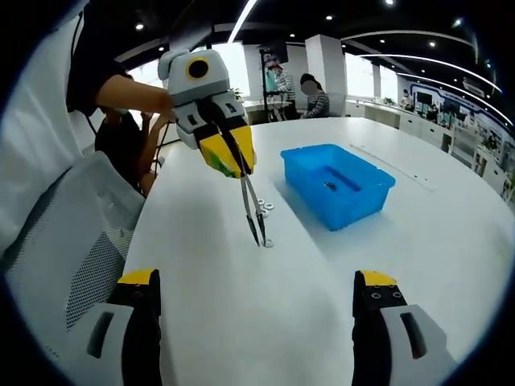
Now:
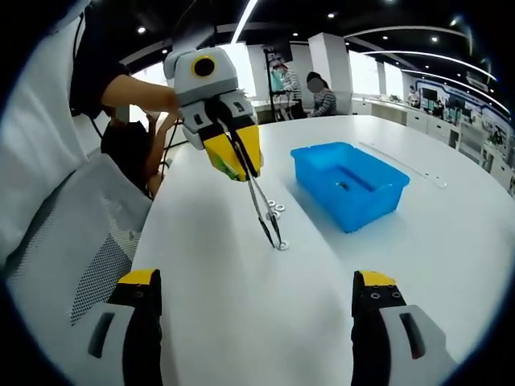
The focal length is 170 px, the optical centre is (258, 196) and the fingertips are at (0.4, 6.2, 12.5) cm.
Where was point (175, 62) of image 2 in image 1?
[169, 63]
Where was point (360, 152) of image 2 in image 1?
[349, 154]
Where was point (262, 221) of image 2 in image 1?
[250, 219]
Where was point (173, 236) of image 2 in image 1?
[166, 234]
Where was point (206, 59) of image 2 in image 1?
[200, 61]
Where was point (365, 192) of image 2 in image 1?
[352, 192]
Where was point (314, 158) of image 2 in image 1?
[303, 159]
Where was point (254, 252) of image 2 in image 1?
[244, 250]
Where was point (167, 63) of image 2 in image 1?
[162, 64]
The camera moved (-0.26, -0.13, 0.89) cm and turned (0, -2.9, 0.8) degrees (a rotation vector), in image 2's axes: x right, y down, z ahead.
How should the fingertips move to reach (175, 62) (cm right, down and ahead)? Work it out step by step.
Match in image 1: (169, 63)
Lens distortion: too large to triangulate
Estimated depth ≈ 13.3 cm
Right of the camera ≈ -9.7 cm
Down from the camera ≈ -15.6 cm
From the fingertips = (right, down, depth) - fingertips = (-9.7, -15.6, 13.3) - (0.4, 6.2, 12.5) = (-10.1, -21.8, 0.8) cm
Between the fingers? no
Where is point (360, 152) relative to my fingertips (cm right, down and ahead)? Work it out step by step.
Match in image 1: (349, 154)
Lens distortion: too large to triangulate
Estimated depth ≈ 25.4 cm
Right of the camera ≈ 18.0 cm
Down from the camera ≈ -7.7 cm
From the fingertips = (right, down, depth) - fingertips = (18.0, -7.7, 25.4) - (0.4, 6.2, 12.5) = (17.6, -13.9, 12.9) cm
Between the fingers? no
